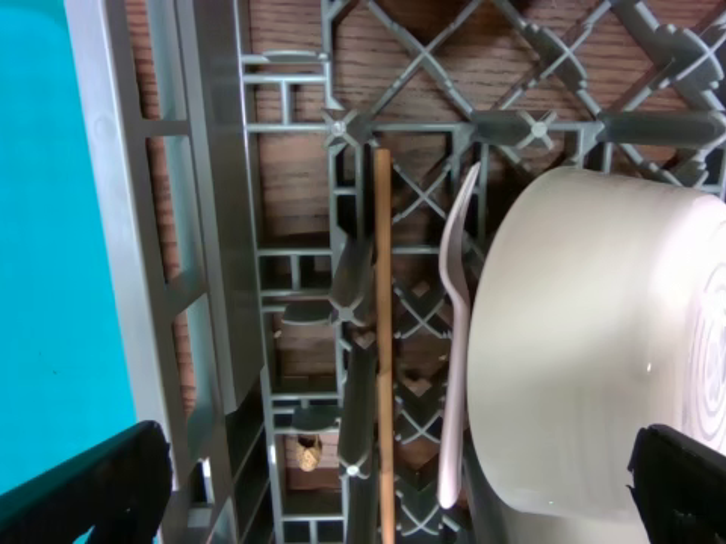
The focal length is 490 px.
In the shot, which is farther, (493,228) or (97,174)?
(493,228)

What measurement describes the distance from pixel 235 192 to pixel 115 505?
0.131 meters

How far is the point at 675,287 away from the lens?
0.111 m

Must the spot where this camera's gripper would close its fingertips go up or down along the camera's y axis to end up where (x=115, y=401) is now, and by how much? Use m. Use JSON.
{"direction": "down", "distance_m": 0.032}

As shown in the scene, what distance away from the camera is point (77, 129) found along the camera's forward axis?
223 millimetres

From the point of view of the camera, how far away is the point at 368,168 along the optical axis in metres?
0.208

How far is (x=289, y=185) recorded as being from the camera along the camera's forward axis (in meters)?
0.228

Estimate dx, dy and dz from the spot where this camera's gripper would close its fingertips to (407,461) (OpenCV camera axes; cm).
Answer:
(1.7, 6.7, 16.8)

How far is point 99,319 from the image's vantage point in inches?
9.79

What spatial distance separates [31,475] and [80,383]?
67mm

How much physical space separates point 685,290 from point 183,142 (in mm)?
149

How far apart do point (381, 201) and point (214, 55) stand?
0.080m

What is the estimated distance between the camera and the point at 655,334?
0.110m

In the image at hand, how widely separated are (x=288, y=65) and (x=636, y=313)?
16.4 centimetres

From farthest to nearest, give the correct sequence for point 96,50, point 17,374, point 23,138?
point 17,374, point 23,138, point 96,50

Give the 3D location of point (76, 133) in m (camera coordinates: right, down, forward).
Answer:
(-0.125, -0.061, 0.223)

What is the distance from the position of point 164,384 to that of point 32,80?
159 millimetres

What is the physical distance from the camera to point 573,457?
0.398 feet

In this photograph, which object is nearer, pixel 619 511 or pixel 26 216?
pixel 619 511

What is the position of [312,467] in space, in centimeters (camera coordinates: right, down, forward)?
(-2.6, 10.4, 26.2)

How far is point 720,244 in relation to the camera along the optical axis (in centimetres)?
12.4

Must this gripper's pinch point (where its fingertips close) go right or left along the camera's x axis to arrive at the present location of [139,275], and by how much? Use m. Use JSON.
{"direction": "left", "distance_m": 0.065}

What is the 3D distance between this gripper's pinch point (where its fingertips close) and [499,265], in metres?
0.059

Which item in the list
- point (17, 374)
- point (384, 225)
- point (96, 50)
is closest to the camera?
point (96, 50)

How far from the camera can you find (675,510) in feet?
0.257

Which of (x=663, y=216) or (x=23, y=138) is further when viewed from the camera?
(x=23, y=138)

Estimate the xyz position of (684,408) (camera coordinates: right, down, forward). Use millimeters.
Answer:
(77, 33, 112)
